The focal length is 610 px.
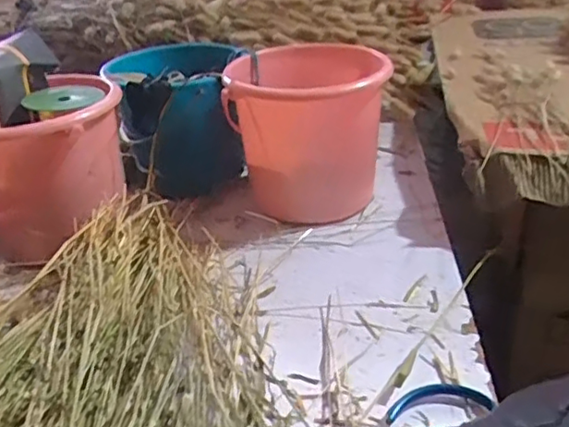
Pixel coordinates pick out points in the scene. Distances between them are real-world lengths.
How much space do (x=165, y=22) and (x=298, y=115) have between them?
0.40 metres

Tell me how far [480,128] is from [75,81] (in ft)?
1.77

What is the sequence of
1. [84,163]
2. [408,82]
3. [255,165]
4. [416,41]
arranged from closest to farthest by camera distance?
[84,163] < [255,165] < [408,82] < [416,41]

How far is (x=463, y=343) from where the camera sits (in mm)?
601

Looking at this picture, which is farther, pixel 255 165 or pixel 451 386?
pixel 255 165

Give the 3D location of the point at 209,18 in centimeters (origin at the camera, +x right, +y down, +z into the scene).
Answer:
(-12.2, -31.4, 98.8)

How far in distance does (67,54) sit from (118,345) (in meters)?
0.76

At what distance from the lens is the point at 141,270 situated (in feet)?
2.27

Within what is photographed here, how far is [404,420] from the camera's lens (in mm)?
524

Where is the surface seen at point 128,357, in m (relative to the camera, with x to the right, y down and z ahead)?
(-0.150, 0.138, 0.589)

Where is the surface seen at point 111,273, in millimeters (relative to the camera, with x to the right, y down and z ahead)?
(-180, 62, 635)

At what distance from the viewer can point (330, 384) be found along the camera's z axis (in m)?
0.56

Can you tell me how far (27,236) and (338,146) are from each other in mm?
401

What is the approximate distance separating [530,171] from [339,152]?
0.23 m

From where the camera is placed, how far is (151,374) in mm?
557

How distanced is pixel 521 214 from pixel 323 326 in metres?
0.28

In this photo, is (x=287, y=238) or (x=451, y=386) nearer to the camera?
(x=451, y=386)

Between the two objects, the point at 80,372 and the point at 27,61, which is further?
the point at 27,61

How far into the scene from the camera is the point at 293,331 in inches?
25.33

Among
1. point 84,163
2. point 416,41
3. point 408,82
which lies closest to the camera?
point 84,163

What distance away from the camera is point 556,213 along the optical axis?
712mm

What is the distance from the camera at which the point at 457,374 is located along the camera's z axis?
1.838 ft

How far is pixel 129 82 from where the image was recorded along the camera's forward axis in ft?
2.70
